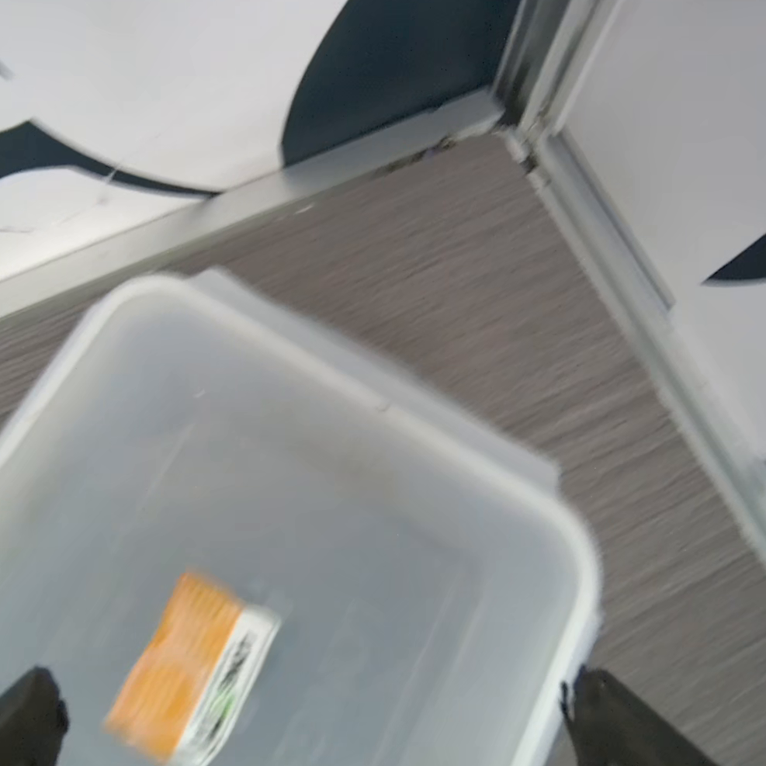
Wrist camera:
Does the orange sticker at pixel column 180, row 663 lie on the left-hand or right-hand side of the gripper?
Left, that's it.
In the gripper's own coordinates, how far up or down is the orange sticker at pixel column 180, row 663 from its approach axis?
The gripper should go 30 mm down.
